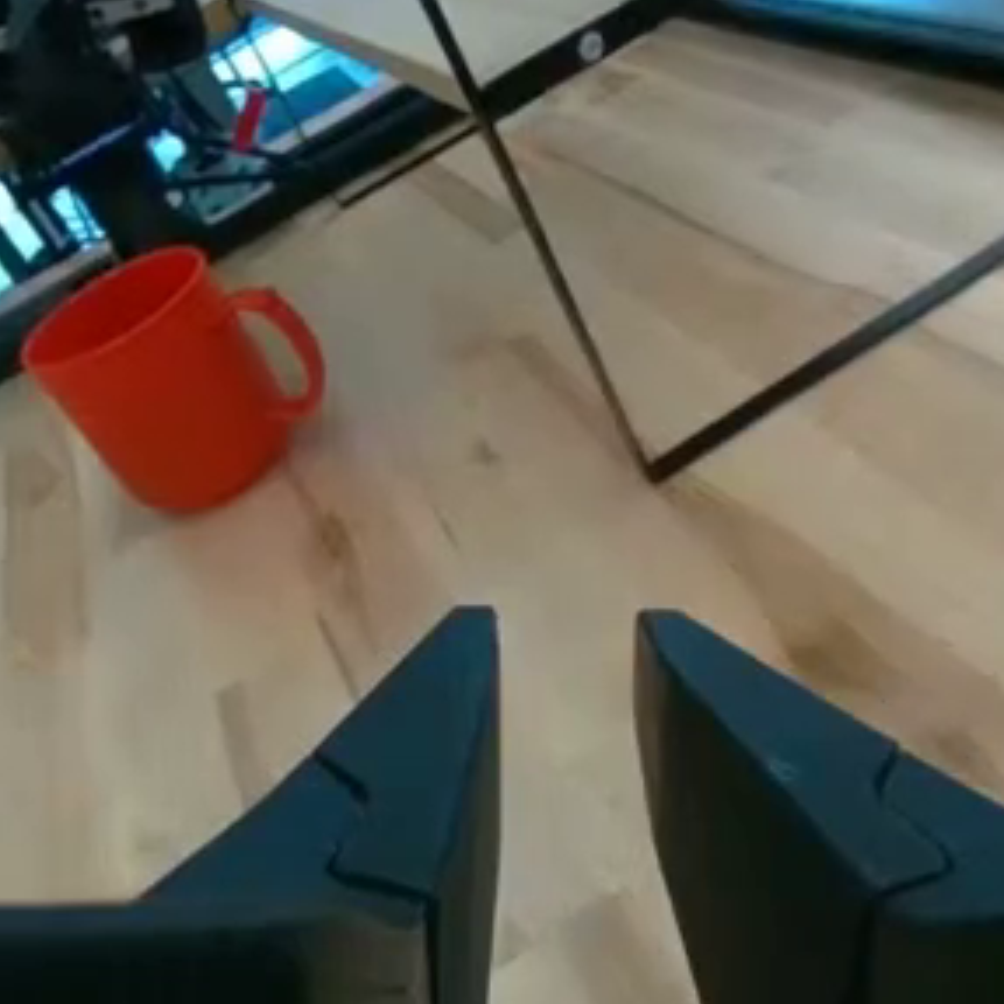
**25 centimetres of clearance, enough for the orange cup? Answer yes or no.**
Yes.

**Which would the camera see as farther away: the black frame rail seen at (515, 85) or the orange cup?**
The orange cup.

